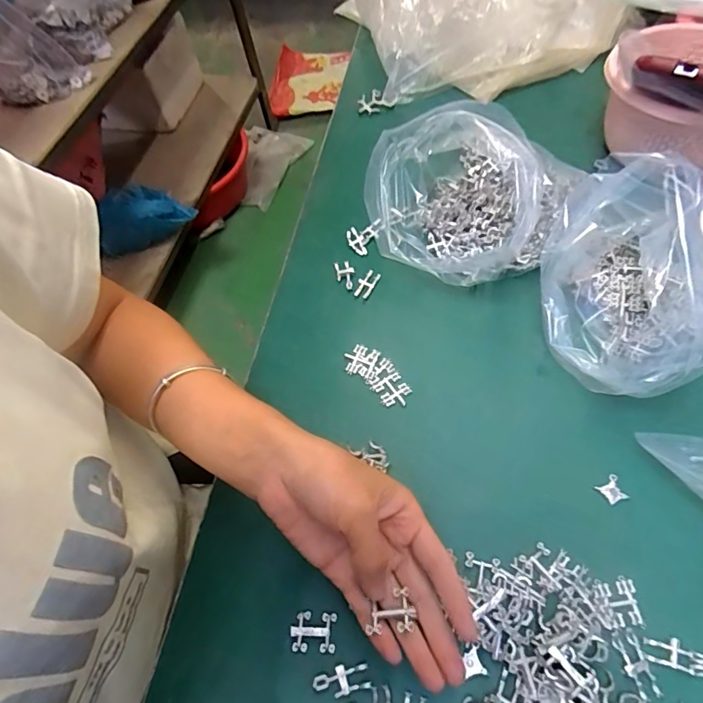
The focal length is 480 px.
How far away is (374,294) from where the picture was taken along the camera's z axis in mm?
440

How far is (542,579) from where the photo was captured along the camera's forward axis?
0.996 ft

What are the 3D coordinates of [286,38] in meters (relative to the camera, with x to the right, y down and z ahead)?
(-0.281, -1.360, 2.069)

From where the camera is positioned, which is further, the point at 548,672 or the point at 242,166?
the point at 242,166

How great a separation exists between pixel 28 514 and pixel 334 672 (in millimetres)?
203

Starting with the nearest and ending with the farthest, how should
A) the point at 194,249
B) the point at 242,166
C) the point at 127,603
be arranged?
the point at 127,603 < the point at 194,249 < the point at 242,166

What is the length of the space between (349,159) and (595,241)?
0.290m

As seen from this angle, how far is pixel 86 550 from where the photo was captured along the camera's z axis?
0.203 meters

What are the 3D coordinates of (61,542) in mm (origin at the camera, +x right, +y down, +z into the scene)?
(-118, 78, 194)

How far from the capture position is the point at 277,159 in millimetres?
1667

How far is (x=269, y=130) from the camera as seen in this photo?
1.738m

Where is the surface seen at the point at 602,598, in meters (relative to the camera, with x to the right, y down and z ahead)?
(0.156, 0.154, 0.297)

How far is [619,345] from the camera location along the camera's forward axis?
382mm

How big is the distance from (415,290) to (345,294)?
0.065 meters

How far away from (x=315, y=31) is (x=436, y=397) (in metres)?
2.144

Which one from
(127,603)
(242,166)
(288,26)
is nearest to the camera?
(127,603)

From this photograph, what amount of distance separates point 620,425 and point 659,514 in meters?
0.064

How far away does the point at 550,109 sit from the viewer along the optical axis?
0.569 meters

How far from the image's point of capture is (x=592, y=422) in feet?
1.179

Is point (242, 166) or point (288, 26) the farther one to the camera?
point (288, 26)

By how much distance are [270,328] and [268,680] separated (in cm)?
26.0

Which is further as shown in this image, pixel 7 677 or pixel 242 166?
pixel 242 166

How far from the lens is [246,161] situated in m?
1.653
